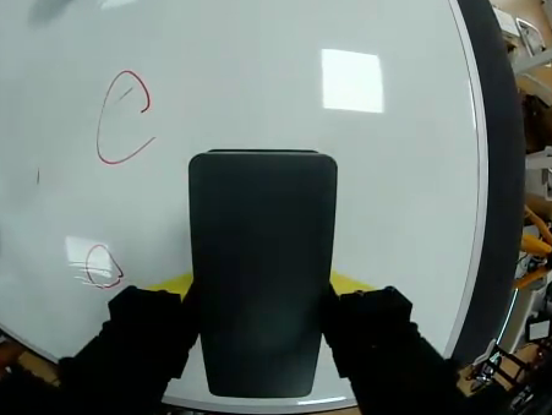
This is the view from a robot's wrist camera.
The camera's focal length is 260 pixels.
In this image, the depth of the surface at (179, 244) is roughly 18.9 cm.
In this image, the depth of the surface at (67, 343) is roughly 19.5 cm.
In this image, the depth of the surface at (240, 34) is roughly 17.1 cm.
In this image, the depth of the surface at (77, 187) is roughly 17.7 cm.
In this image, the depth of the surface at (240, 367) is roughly 9.9 cm.
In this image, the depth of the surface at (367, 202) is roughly 19.4 cm.
